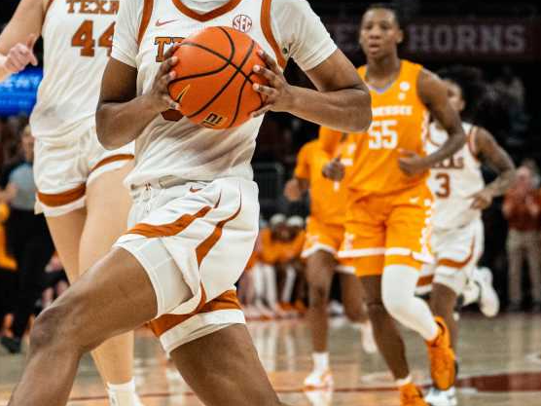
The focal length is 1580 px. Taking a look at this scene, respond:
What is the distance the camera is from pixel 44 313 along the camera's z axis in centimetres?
431

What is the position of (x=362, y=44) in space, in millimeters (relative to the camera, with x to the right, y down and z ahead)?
(517, -892, 8867)

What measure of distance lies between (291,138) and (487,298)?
537 inches

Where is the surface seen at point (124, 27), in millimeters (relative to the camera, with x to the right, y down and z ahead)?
(-448, -536, 4820)

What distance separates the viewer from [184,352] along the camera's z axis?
461cm

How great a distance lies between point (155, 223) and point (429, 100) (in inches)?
180

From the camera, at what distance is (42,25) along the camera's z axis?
736 cm

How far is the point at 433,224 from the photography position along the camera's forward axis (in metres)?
10.7

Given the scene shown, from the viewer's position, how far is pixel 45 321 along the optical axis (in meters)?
4.32

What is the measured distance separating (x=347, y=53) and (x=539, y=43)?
170 inches

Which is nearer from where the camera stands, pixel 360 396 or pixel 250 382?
pixel 250 382

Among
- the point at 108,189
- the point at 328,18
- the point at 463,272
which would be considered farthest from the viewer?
the point at 328,18

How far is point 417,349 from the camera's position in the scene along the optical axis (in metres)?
15.2

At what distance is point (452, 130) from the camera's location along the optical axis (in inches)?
353

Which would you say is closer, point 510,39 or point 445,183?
point 445,183

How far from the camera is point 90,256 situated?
691 cm

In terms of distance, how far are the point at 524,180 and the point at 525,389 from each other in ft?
40.8

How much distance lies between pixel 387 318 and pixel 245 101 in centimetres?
451

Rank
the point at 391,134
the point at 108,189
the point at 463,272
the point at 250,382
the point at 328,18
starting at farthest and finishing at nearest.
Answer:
the point at 328,18 > the point at 463,272 > the point at 391,134 > the point at 108,189 > the point at 250,382

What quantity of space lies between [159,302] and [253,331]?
1369cm

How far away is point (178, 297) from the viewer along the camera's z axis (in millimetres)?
4462

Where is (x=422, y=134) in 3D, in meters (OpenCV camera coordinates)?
(0.84, -0.38, 8.75)
